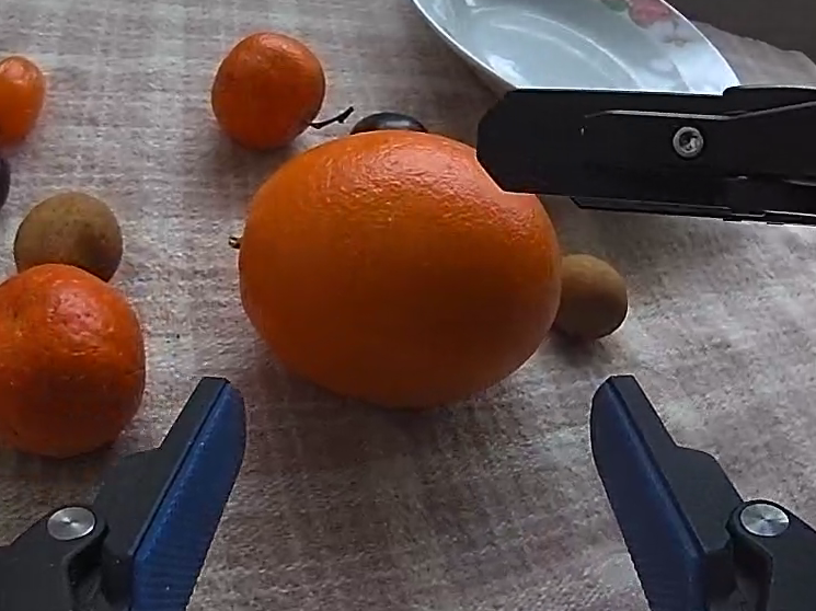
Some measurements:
checking depth order, the big orange at pixel x=393, y=279 or the white flowered plate nearer the camera?
Answer: the big orange
How wide is the big orange at pixel x=393, y=279 where the fingers would close on it? In millimeters, please.
Answer: 69 mm
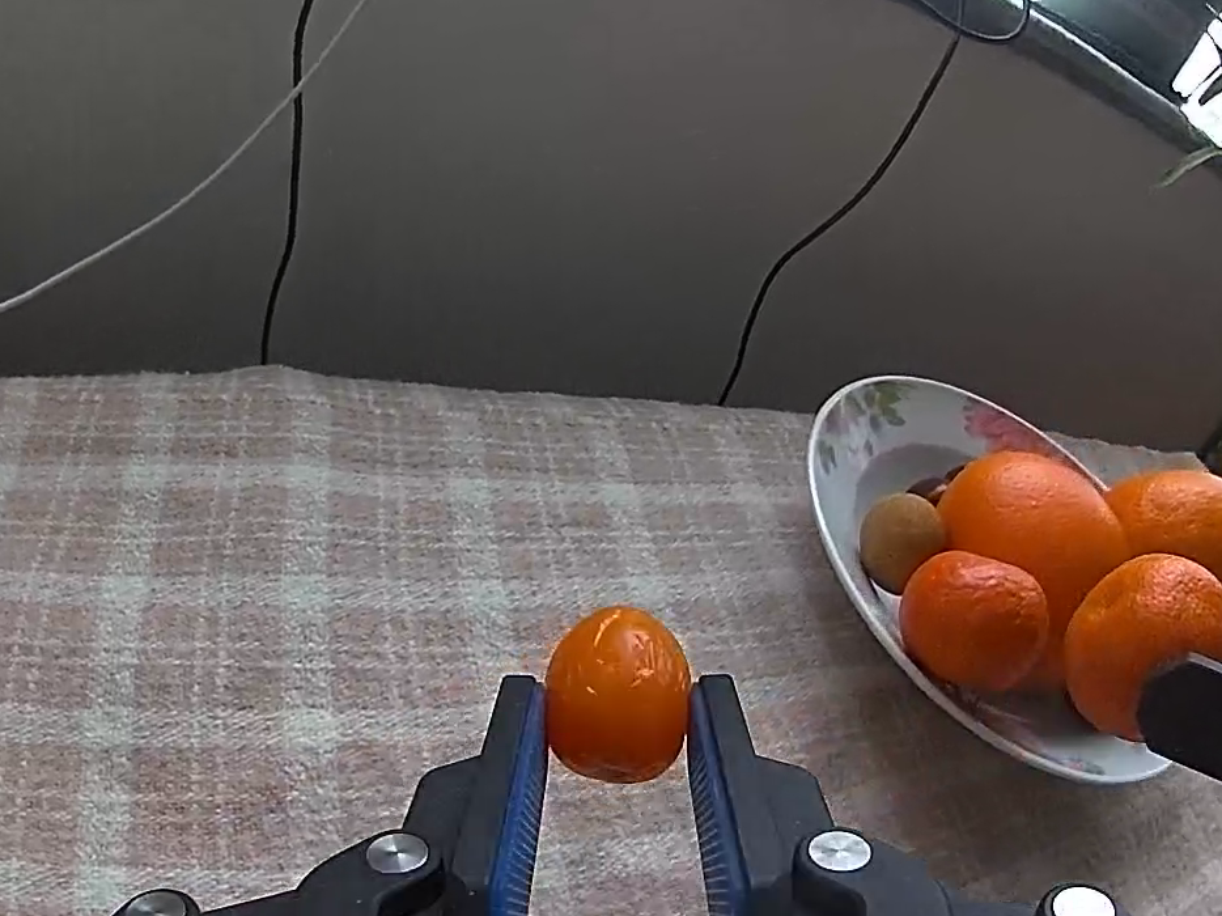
checking depth order, the floral plate or the small smooth oval orange fruit at pixel x=615, y=677 nearer the camera?
Answer: the small smooth oval orange fruit
How wide is the small smooth oval orange fruit at pixel x=615, y=677 where the fingers would close on it? In millimeters, please.
Answer: 21 mm
